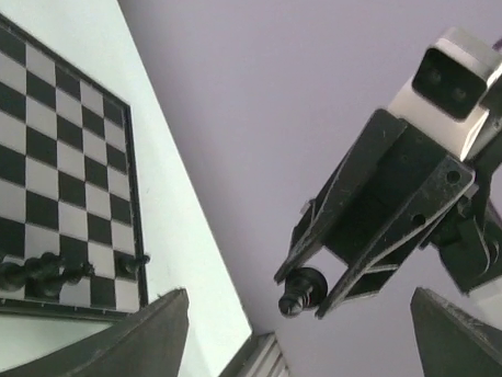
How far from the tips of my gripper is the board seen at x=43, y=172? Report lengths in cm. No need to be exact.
Around 38 cm
